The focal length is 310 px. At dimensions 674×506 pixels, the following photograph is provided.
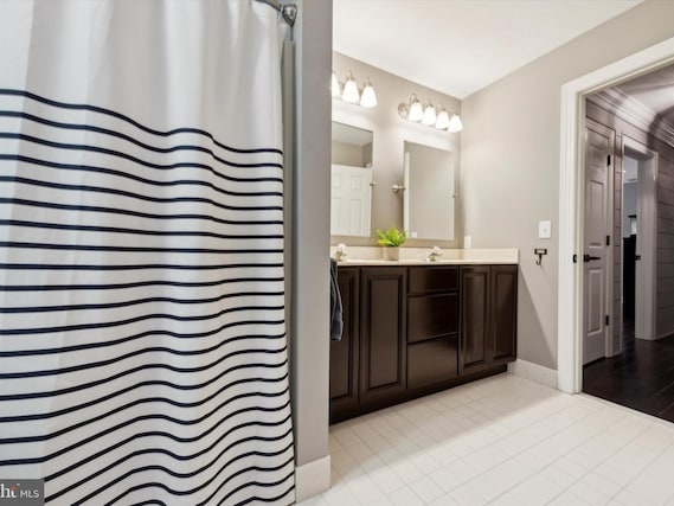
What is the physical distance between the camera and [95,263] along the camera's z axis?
2.45ft

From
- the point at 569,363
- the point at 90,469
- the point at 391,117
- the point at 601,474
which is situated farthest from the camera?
the point at 391,117

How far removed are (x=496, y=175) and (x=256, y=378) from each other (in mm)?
2380

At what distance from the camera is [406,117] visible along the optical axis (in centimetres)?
247

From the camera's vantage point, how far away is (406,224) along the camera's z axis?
8.03 ft

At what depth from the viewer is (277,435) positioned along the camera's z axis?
40.1 inches

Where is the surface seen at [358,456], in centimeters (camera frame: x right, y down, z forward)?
(10, 93, 139)

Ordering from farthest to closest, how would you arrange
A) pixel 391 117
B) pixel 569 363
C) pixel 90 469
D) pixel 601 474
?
pixel 391 117 > pixel 569 363 > pixel 601 474 > pixel 90 469

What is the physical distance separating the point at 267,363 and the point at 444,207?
85.0 inches

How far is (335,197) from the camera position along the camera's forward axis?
2.16 m

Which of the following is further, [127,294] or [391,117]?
[391,117]

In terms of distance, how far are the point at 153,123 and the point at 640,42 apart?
2.51m

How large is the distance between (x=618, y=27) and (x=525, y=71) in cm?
57

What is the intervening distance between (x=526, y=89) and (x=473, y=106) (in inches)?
18.1

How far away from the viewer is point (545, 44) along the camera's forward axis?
2.08m

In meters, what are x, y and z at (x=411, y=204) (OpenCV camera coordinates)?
(0.61, -0.39, 2.48)

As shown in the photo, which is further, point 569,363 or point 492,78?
point 492,78

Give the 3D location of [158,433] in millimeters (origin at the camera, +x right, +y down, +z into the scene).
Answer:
(-497, 501, 858)

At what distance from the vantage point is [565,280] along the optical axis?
202cm

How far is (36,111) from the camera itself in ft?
2.22

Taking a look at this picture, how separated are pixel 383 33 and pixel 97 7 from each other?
5.77ft

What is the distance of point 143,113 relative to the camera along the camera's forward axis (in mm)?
823

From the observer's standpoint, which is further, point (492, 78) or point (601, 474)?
point (492, 78)
